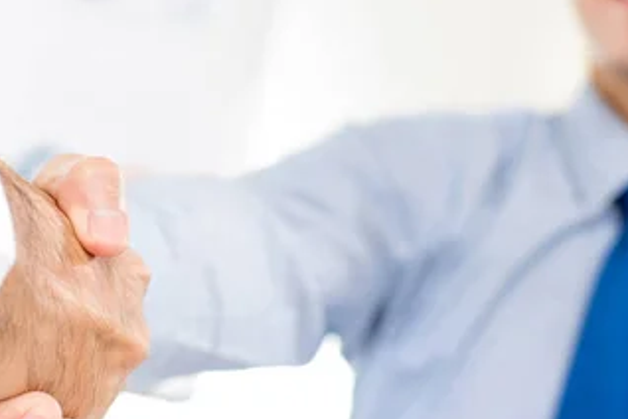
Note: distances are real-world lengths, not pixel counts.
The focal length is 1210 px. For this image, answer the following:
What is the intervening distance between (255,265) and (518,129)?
1.22 feet

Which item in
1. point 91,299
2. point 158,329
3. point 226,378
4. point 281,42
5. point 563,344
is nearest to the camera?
point 91,299

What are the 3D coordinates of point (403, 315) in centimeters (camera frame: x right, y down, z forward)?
(8, 10, 110)

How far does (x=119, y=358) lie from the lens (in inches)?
25.1

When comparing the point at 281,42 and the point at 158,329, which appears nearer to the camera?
the point at 158,329

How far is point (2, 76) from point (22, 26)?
0.07 meters

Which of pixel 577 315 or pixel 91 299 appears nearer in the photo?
pixel 91 299

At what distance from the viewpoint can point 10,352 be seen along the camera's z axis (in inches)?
20.5

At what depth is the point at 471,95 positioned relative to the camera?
5.68ft

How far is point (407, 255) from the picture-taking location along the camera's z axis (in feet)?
3.55

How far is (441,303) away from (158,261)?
0.34 m

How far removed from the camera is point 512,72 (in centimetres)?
176

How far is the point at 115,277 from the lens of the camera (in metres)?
0.67

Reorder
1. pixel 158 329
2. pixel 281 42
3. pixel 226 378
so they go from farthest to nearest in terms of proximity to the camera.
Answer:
pixel 281 42, pixel 226 378, pixel 158 329

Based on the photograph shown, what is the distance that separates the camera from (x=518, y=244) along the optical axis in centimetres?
108

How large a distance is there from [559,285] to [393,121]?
23 cm

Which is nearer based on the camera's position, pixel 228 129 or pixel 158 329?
pixel 158 329

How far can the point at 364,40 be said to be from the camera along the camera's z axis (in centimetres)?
169

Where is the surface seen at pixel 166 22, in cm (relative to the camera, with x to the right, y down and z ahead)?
(-20, -25, 161)

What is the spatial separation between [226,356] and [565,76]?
1.03 metres

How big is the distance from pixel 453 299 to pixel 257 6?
2.31 feet

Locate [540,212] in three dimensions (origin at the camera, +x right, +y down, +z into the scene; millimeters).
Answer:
(203, 3, 1096)

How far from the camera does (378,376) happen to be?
3.60 ft
